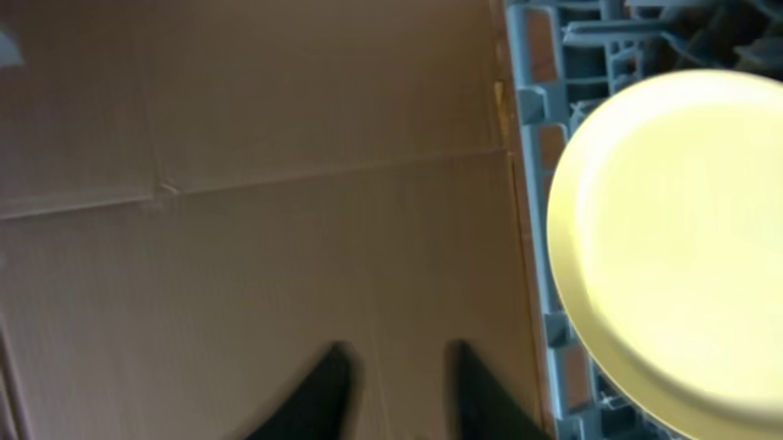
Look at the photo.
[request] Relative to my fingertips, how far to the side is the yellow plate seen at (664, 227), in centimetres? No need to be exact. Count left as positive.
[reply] -15
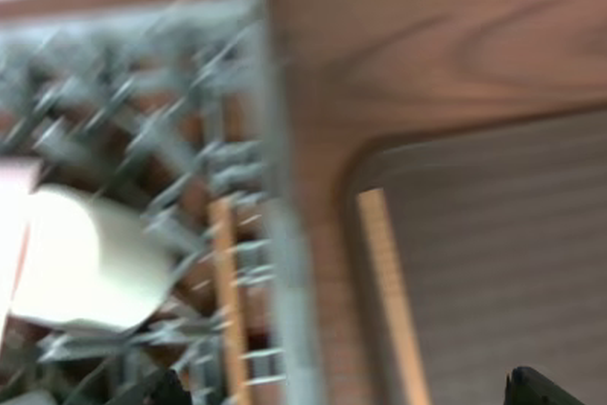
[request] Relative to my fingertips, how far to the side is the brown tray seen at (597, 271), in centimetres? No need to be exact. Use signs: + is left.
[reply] -17
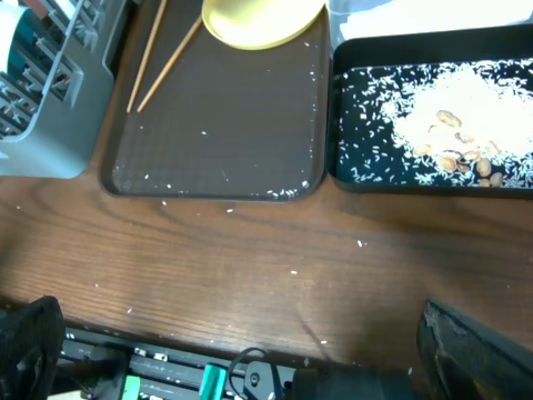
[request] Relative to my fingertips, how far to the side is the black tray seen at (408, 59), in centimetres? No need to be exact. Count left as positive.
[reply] -20
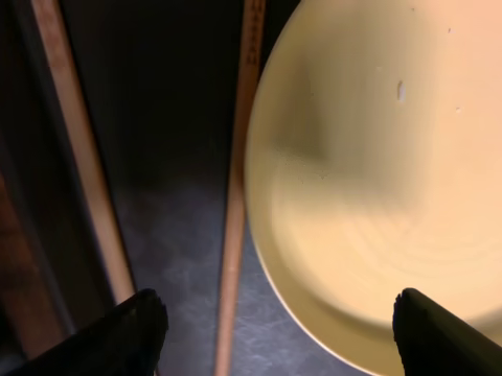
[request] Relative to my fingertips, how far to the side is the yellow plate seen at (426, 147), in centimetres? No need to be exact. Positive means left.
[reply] -6
